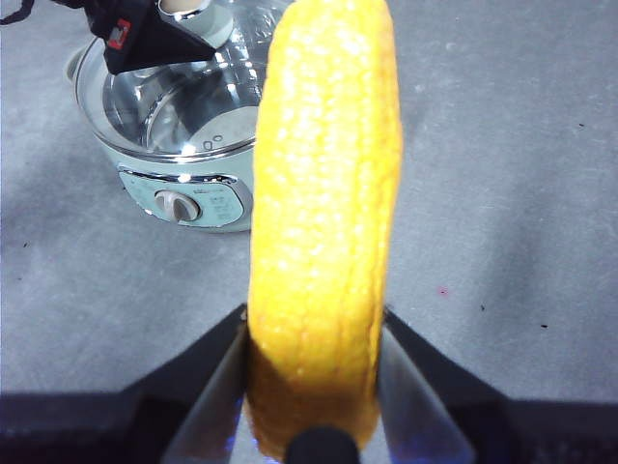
Measured from the camera, the corn at [323, 214] is 9.8 centimeters away.
Looking at the spot at [91, 59] and the spot at [519, 97], the camera sits closer to the spot at [91, 59].
The distance from the camera to the spot at [356, 317] is 10.2 centimeters.
Looking through the camera, the spot at [16, 169] is about 54.5 centimeters away.
The spot at [91, 59] and the corn at [323, 214] are 42.9 centimeters apart.
